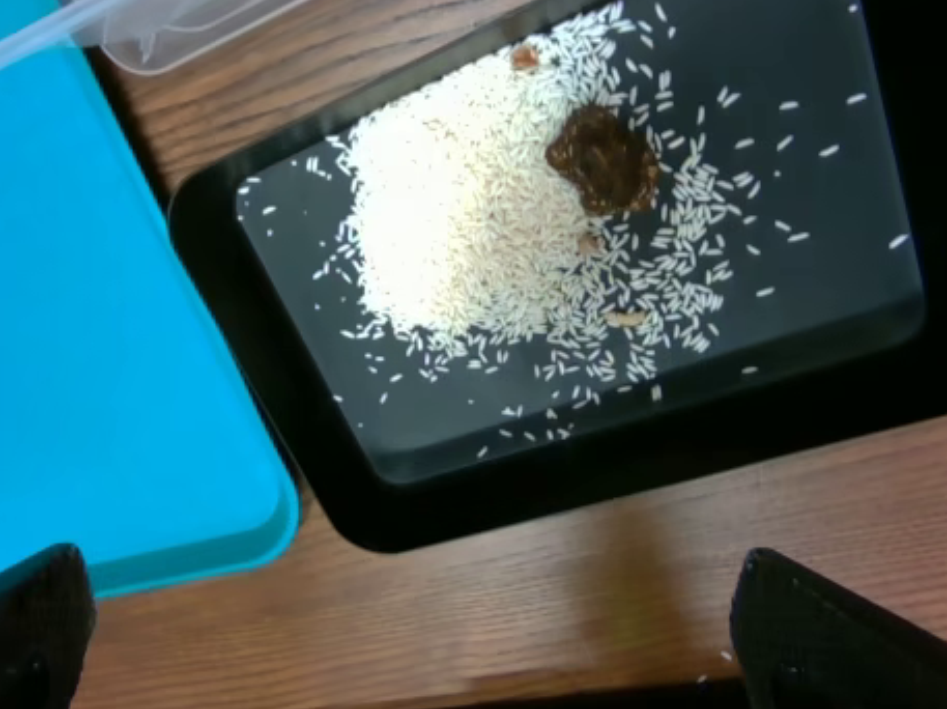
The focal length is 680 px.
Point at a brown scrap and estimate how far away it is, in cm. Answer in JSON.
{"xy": [601, 154], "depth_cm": 24.0}
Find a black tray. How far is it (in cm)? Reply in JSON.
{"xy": [881, 363], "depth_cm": 26.9}
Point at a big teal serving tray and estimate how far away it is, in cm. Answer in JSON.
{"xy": [7, 357], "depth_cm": 35.1}
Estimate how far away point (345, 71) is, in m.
0.267
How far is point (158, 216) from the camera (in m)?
0.293
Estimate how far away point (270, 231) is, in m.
0.296
